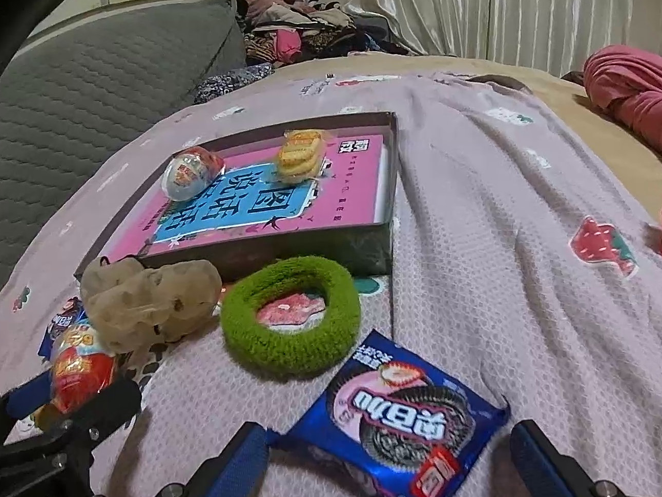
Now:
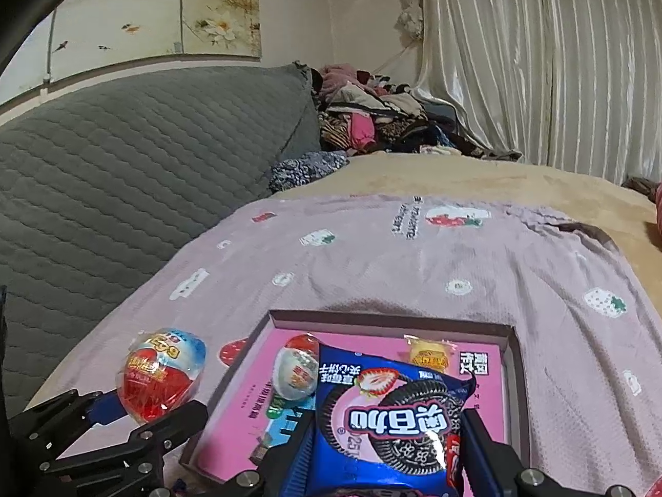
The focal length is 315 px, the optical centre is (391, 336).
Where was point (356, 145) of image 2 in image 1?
[282, 57]
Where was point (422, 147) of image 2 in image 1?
[350, 53]
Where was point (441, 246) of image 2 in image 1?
[341, 93]
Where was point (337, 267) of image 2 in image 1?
[241, 122]
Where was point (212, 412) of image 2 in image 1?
[111, 235]
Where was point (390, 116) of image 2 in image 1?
[317, 29]
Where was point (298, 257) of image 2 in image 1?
[208, 127]
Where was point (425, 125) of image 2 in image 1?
[352, 33]
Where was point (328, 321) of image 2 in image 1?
[222, 147]
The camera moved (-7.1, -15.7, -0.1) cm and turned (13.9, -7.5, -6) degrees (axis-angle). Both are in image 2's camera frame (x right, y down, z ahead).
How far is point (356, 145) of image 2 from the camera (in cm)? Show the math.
In image 1: (282, 57)
Lens distortion: too large to triangulate
Estimated depth ~ 139.5 cm
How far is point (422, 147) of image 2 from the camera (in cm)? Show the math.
In image 1: (350, 53)
Lens distortion: too large to triangulate
Estimated depth ~ 148.3 cm
